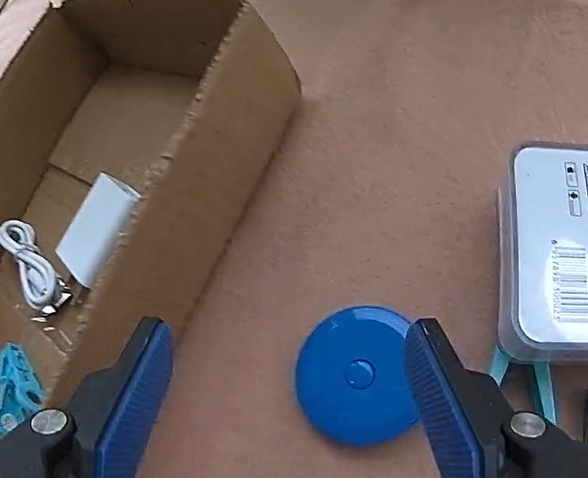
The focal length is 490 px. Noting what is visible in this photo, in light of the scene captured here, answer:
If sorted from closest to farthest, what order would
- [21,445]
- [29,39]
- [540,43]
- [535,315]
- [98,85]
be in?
[21,445] < [535,315] < [540,43] < [29,39] < [98,85]

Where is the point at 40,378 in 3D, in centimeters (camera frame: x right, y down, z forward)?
(-13.2, 7.5, 22.5)

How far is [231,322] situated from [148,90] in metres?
0.15

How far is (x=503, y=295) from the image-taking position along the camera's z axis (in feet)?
0.47

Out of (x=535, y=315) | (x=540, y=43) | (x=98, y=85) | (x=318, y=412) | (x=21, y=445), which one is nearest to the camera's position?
(x=21, y=445)

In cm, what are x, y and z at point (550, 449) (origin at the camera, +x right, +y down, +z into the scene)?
(4.3, 3.6, 6.9)

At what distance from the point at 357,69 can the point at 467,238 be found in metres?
0.10

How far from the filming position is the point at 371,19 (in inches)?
9.11

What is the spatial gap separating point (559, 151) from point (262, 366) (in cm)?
13.7

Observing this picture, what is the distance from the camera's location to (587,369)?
0.14 meters

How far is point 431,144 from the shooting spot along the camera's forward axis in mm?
197

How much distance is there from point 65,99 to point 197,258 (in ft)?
0.56

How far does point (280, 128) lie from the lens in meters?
0.22

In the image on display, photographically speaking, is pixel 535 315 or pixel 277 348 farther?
pixel 277 348

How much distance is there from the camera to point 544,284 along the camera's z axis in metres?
0.13

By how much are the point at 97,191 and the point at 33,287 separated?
7.1 centimetres

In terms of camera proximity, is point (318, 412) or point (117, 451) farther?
point (318, 412)

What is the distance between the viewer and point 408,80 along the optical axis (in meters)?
0.21

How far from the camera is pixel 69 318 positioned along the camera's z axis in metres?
0.23

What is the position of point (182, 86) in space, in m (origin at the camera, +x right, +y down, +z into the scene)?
(-0.063, -0.085, 0.259)

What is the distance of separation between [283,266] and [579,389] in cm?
12.7

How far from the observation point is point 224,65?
0.541 ft

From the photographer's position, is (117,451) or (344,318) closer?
(117,451)
